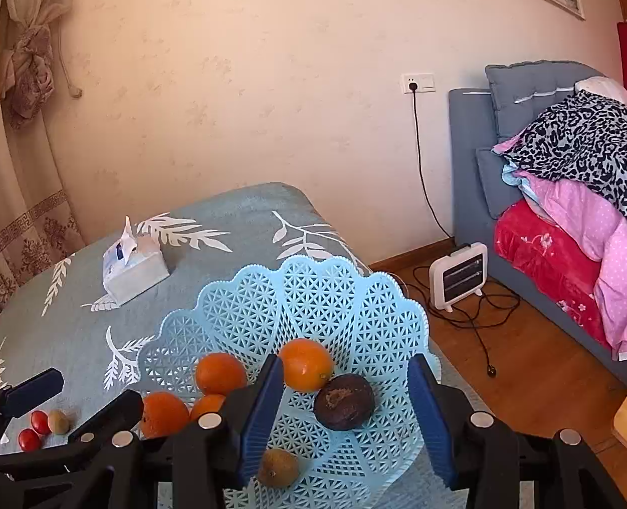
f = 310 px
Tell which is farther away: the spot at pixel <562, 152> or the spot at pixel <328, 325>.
The spot at pixel <562, 152>
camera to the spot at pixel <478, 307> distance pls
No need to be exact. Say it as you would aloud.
One hundred twenty centimetres
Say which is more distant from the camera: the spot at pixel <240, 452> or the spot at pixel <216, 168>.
The spot at pixel <216, 168>
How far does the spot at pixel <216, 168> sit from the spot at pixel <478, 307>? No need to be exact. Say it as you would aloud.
One hundred twenty-three centimetres
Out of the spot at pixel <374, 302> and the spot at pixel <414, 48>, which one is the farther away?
The spot at pixel <414, 48>
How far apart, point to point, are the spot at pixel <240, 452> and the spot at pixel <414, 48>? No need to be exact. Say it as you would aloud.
One hundred forty-nine centimetres
